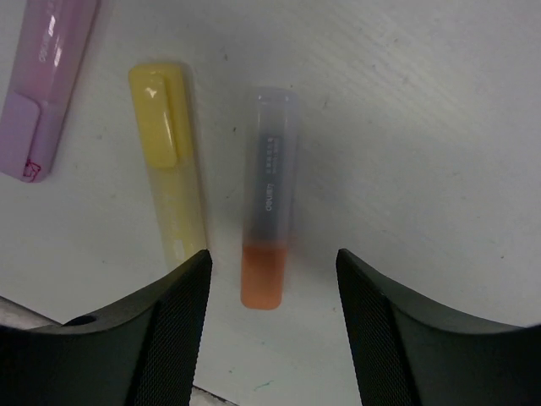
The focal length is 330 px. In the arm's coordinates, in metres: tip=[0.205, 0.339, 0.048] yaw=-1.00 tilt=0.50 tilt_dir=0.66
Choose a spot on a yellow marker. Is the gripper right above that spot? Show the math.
Yellow marker: pixel (156, 84)
Where the gripper would land: (277, 224)
Offset right in the image ≈ -0.052 m
Offset up in the image ≈ 0.069 m
Image right, in the arm's axes = (cos(yaw), sin(yaw)) = (cos(-1.00), sin(-1.00)) = (0.540, -0.841)
Image up, in the arm's axes = (-sin(yaw), cos(yaw)) = (0.841, 0.540)
Move = offset right × image right + offset up × image up = -0.052 × (0.540, -0.841) + 0.069 × (0.841, 0.540) = (0.030, 0.081) m
New position = tip + move = (0.205, 0.339) + (0.030, 0.081) = (0.235, 0.420) m
Distance to move = √(0.030² + 0.081²) = 0.086 m
Lined up (within 0.02 m)? 0.086 ≥ 0.02, so no
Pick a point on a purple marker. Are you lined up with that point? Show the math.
Purple marker: pixel (55, 30)
Where the gripper would land: (277, 224)
Offset right in the image ≈ -0.094 m
Offset up in the image ≈ 0.091 m
Image right, in the arm's axes = (cos(yaw), sin(yaw)) = (cos(-1.00), sin(-1.00)) = (0.540, -0.841)
Image up, in the arm's axes = (-sin(yaw), cos(yaw)) = (0.841, 0.540)
Move = offset right × image right + offset up × image up = -0.094 × (0.540, -0.841) + 0.091 × (0.841, 0.540) = (0.026, 0.128) m
New position = tip + move = (0.205, 0.339) + (0.026, 0.128) = (0.231, 0.467) m
Distance to move = √(0.026² + 0.128²) = 0.131 m
Lined up (within 0.02 m)? 0.131 ≥ 0.02, so no
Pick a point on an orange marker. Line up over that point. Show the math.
Orange marker: pixel (273, 126)
Where the gripper would land: (277, 224)
Offset right in the image ≈ -0.002 m
Offset up in the image ≈ 0.049 m
Image right, in the arm's axes = (cos(yaw), sin(yaw)) = (cos(-1.00), sin(-1.00)) = (0.540, -0.841)
Image up, in the arm's axes = (-sin(yaw), cos(yaw)) = (0.841, 0.540)
Move = offset right × image right + offset up × image up = -0.002 × (0.540, -0.841) + 0.049 × (0.841, 0.540) = (0.040, 0.028) m
New position = tip + move = (0.205, 0.339) + (0.040, 0.028) = (0.245, 0.367) m
Distance to move = √(0.040² + 0.028²) = 0.049 m
Lined up before the move (within 0.02 m)? 0.049 ≥ 0.02, so no
